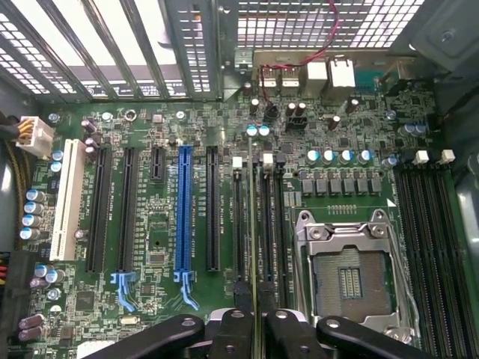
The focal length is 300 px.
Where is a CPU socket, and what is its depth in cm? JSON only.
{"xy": [349, 281], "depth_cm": 20.4}
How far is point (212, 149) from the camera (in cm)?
22.0
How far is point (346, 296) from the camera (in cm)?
20.2
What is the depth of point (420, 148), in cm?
23.4
